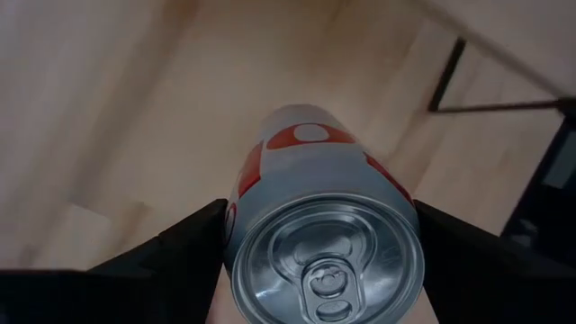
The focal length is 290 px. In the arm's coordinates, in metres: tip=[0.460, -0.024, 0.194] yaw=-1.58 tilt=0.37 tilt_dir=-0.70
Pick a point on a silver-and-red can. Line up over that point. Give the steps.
Silver-and-red can: at (326, 243)
Spot straight below the gripper: (316, 215)
Gap right in the picture: about -0.006 m, ignoring height (the point only appears right of the landing spot because of the viewpoint)
Gap up in the picture: about -0.002 m
Picture right, in the arm's axes = (cos(yaw), sin(yaw)) = (cos(-1.58), sin(-1.58)) = (-0.009, -1.000)
Picture up, in the arm's axes = (-sin(yaw), cos(yaw)) = (1.000, -0.009)
Move = gap right * picture right + gap up * picture up = -0.006 * (-0.009, -1.000) + (-0.002) * (1.000, -0.009) = (-0.002, 0.006) m
Goal = tip + move = (0.460, -0.024) + (-0.002, 0.006) = (0.458, -0.018) m
Distance to move = sqrt((-0.002)^2 + 0.006^2) = 0.006 m
Lined up to begin with (within 0.02 m)? 0.006 < 0.02, so yes
